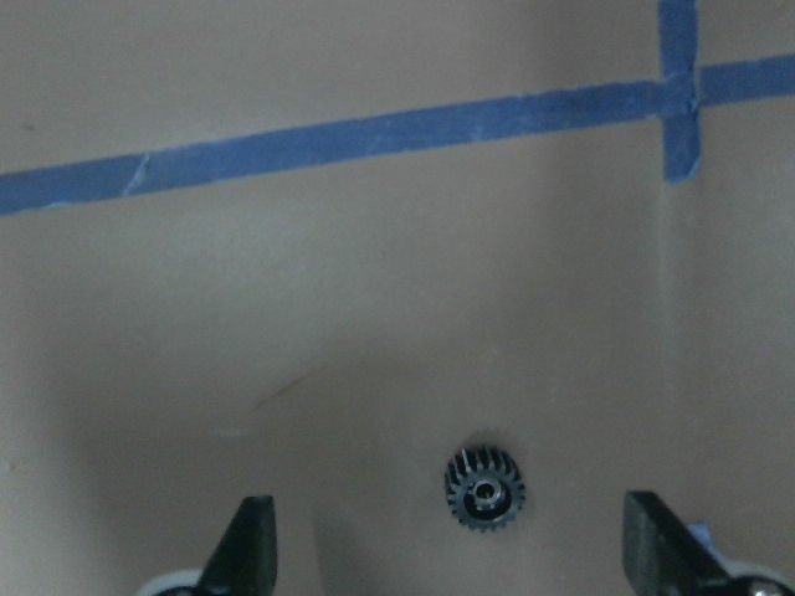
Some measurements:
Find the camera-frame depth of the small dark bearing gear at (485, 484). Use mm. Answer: 164 millimetres
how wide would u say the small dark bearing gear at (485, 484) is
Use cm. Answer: 2 centimetres
